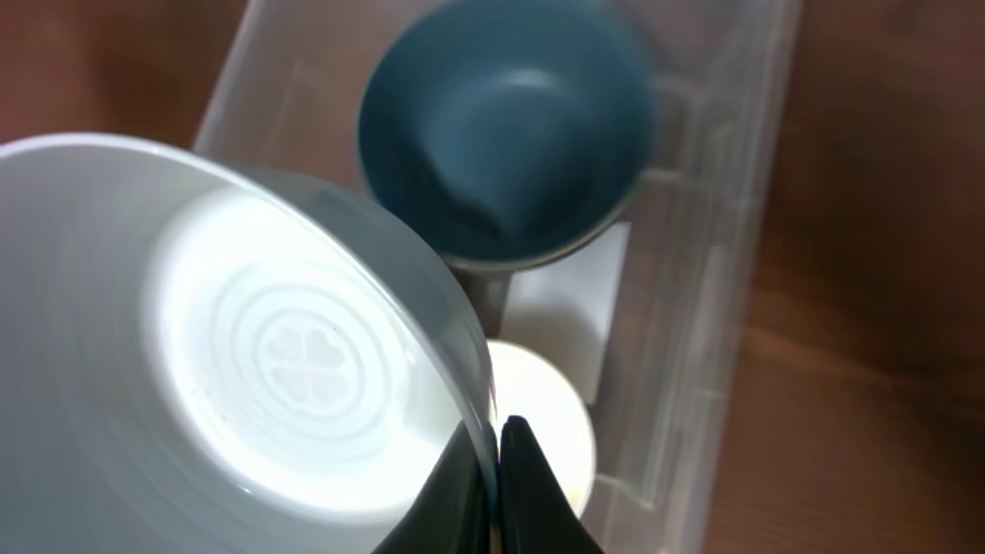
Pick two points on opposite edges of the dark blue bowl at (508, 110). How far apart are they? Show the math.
Actual size: about 16.0 cm
Opposite edges: (359, 134), (651, 134)
Size in the image = 651 - 359 = 292 px
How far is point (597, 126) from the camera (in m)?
0.309
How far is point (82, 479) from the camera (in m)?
0.124
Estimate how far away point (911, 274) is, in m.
0.310
